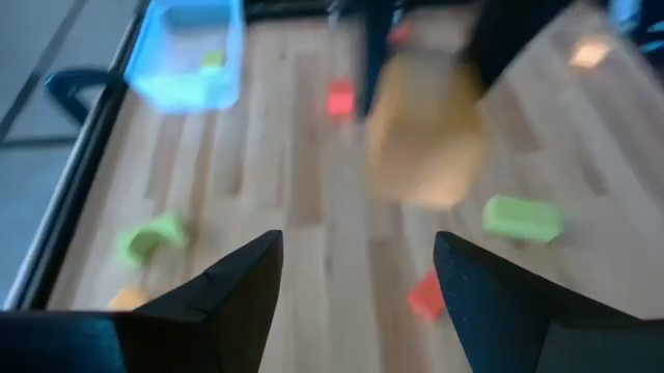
Input: Along the hand's up/down axis, how far is the orange block @ (425, 295) from the gripper's pointing line?
Output: Roughly 5.4 inches down.
Input: Would the orange block @ (425, 295) remain out ahead of the end effector after it moves 5 inches forward? Yes or no?
Output: yes
Input: The orange block @ (425, 295) — left of the gripper or not? Yes or no?
Output: no
